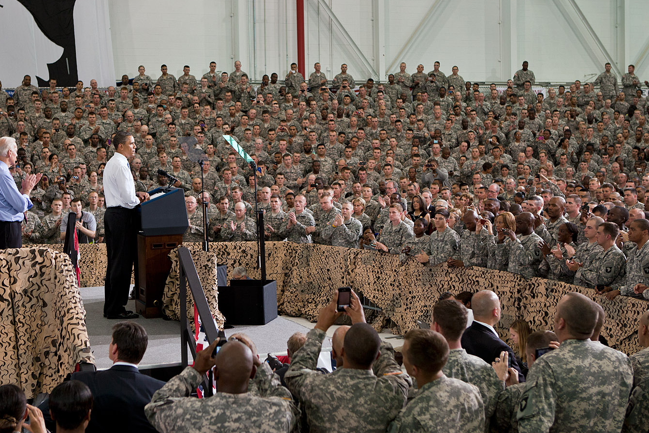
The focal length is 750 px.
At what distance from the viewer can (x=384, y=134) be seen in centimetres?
1517

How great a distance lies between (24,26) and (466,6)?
12071 mm

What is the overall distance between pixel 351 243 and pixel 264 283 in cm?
236

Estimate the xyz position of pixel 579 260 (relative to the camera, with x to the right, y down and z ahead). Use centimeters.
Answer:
(216, 37, 657)

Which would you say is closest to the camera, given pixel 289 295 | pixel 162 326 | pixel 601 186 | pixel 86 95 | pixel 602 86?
pixel 162 326

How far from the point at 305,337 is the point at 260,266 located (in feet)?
16.9

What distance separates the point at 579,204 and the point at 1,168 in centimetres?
614

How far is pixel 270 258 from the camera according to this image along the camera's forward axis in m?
9.76

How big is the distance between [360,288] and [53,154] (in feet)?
21.2

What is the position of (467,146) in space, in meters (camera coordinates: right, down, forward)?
(2.86, -1.41, 15.32)

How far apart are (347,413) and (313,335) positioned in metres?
0.42

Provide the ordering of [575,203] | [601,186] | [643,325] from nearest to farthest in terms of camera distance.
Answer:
1. [643,325]
2. [575,203]
3. [601,186]

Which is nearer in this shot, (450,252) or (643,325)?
(643,325)

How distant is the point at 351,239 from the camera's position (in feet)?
32.6

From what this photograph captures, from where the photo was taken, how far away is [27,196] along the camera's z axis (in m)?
5.57

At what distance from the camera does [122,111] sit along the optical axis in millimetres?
15192

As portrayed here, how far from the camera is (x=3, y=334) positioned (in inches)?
162

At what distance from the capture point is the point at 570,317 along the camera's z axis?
10.4ft

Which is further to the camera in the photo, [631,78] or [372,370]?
[631,78]

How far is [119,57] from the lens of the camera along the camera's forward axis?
18.4 meters

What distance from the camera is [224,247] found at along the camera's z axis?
9345 millimetres

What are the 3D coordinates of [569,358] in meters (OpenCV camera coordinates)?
(0.99, 0.58, 3.14)

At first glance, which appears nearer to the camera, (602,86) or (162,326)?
(162,326)
